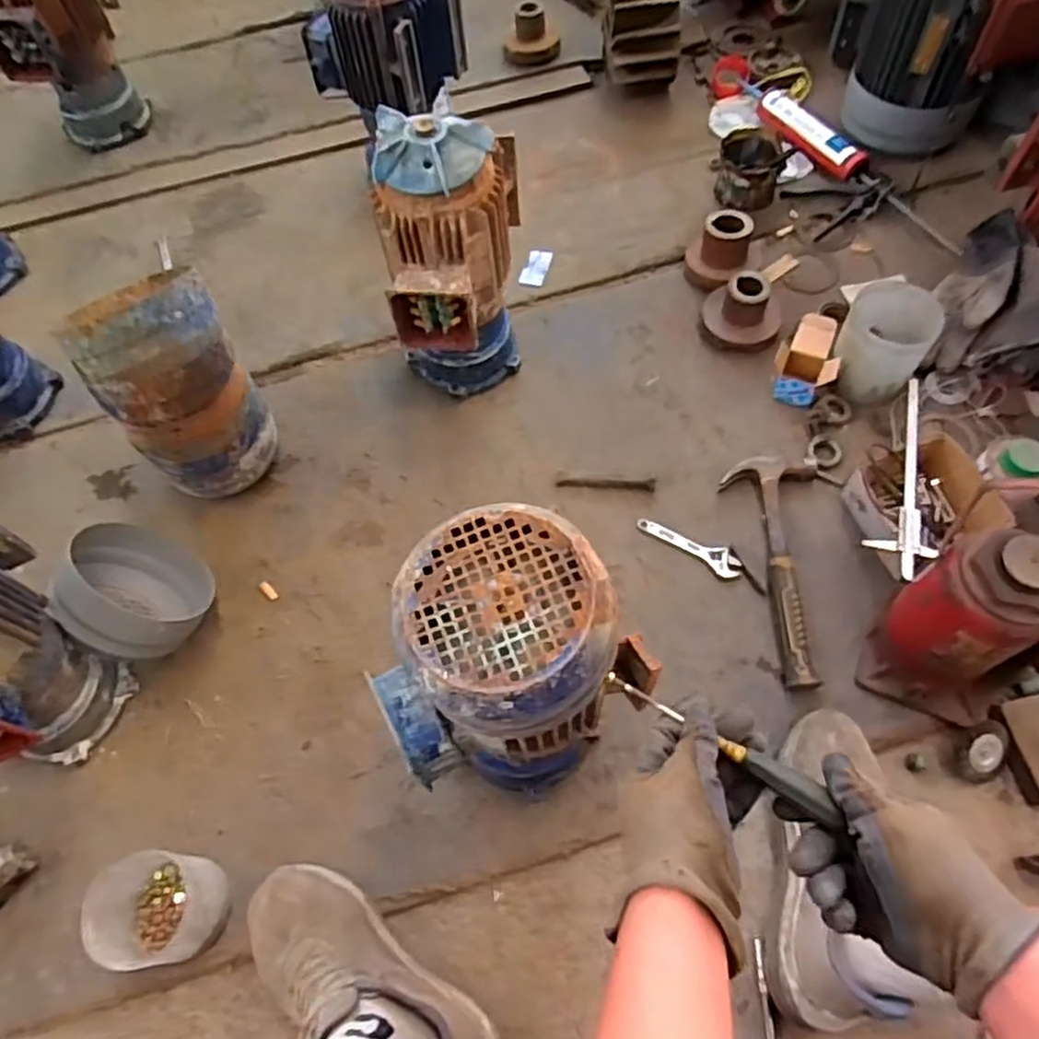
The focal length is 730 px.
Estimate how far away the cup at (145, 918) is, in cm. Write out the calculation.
Edge pixels: (80, 909), (230, 909)
Physical size ~ 15.9 cm
Apparent size = 230 - 80 = 150 px
Distance from the camera = focal length * physical size / apparent size = 730 * 15.9 / 150 = 77.4 cm
